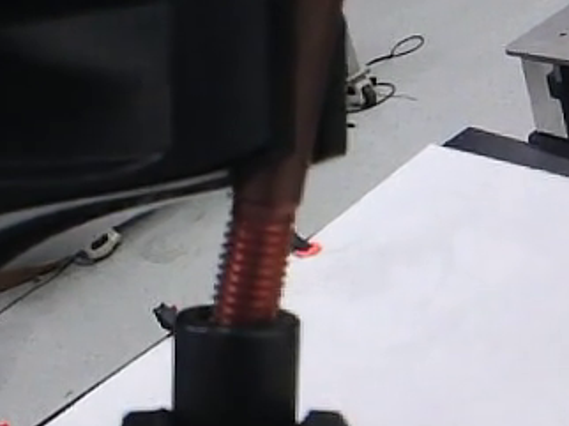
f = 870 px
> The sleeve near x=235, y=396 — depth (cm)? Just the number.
10.7
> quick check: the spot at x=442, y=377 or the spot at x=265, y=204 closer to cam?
spot at x=265, y=204
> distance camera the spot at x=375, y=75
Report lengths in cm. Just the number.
215.9
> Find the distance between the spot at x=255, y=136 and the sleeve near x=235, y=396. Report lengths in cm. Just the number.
3.2
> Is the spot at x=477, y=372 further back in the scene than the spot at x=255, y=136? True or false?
True.
